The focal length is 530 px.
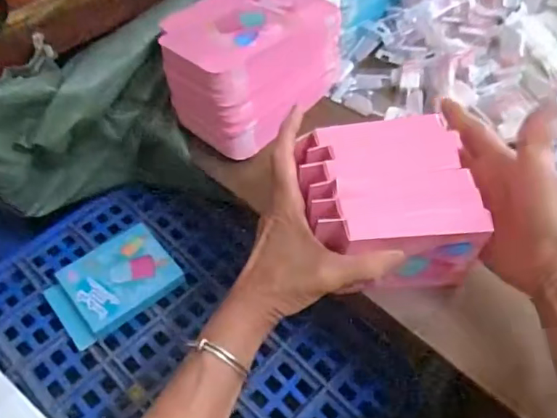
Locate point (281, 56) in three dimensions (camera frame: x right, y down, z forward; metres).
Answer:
(0.003, -0.133, 0.457)

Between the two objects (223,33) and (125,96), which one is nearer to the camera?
(223,33)

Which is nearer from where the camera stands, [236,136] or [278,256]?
[278,256]

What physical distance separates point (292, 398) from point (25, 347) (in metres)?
0.263

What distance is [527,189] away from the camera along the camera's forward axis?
1.177 feet

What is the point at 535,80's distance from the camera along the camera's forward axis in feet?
1.724

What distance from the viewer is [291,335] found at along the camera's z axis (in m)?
0.527

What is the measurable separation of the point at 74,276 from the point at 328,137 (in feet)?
0.960

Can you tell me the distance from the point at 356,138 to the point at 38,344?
365mm

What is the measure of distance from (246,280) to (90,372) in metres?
0.215

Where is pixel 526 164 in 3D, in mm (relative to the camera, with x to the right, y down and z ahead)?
(170, -31, 359)

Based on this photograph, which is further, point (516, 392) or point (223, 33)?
point (223, 33)

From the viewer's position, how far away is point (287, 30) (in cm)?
45.9

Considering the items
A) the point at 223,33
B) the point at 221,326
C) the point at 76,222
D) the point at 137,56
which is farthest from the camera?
the point at 76,222

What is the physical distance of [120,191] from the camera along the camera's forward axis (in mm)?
631

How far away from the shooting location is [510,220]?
370 millimetres

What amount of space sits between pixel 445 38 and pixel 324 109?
15.4 centimetres

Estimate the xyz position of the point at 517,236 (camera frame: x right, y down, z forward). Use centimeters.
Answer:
(16.5, 1.9, 36.5)

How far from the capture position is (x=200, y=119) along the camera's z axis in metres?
0.483

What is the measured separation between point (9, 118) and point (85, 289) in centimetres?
17.4

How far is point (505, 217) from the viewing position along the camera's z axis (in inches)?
14.73

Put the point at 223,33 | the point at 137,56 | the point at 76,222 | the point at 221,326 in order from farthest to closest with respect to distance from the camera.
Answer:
the point at 76,222 → the point at 137,56 → the point at 223,33 → the point at 221,326

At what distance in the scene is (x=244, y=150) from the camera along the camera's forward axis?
1.590 feet
